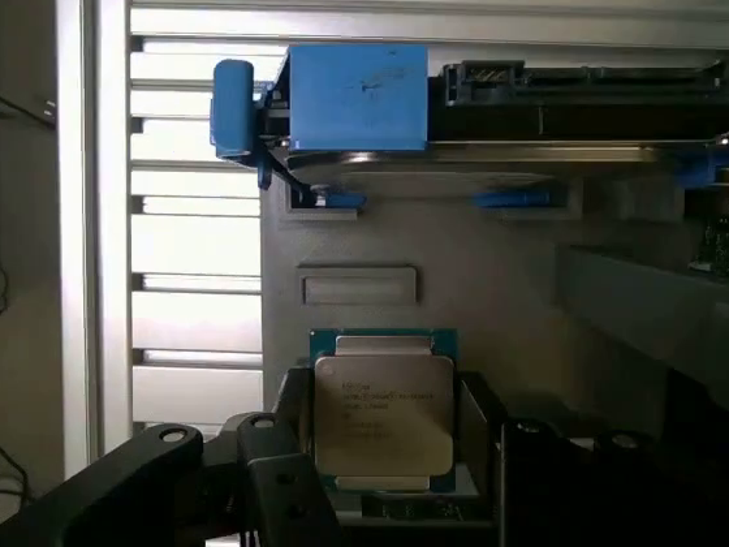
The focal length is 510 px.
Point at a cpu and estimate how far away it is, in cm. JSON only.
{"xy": [383, 410], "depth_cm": 14.2}
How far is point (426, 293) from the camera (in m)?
0.252
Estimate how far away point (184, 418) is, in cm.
26.8
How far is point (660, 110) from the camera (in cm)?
10.0
